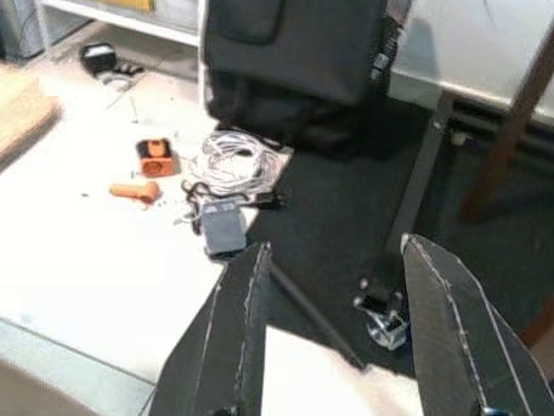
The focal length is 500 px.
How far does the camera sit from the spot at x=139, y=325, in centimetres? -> approx. 95.6cm
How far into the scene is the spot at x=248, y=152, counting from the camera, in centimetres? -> approx. 129.4cm
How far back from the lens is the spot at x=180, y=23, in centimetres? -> approx. 131.0cm
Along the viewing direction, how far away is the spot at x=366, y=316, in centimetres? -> approx. 98.1cm
